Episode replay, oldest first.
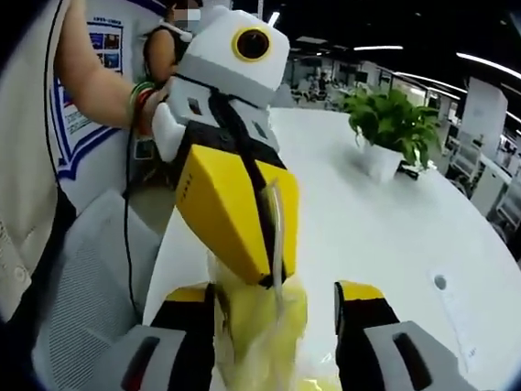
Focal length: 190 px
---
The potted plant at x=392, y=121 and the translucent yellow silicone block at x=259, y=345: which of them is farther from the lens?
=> the potted plant
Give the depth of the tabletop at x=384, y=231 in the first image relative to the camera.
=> 40.4 cm
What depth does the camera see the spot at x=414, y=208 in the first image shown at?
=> 47.0 cm
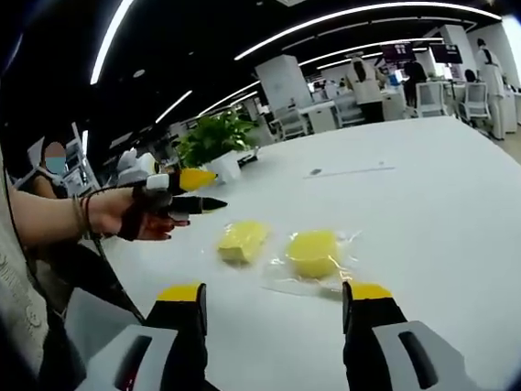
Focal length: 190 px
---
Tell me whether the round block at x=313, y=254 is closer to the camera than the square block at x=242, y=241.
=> yes
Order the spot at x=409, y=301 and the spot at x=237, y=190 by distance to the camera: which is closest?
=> the spot at x=409, y=301
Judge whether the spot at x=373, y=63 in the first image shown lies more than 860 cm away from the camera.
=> no
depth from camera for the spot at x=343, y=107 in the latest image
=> 276.6 cm
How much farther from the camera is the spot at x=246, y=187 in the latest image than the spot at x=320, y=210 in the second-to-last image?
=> 26.9 cm
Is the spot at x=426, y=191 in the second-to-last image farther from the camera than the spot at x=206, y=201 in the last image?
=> yes
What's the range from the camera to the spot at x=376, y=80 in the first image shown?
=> 417.8 cm
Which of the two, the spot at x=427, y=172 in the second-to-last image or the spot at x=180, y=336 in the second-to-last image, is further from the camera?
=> the spot at x=427, y=172 in the second-to-last image
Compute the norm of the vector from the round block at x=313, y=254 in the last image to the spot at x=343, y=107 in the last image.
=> 322.0 cm
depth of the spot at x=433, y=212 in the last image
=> 24.3 cm
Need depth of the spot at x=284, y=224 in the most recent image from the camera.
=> 42.1 cm
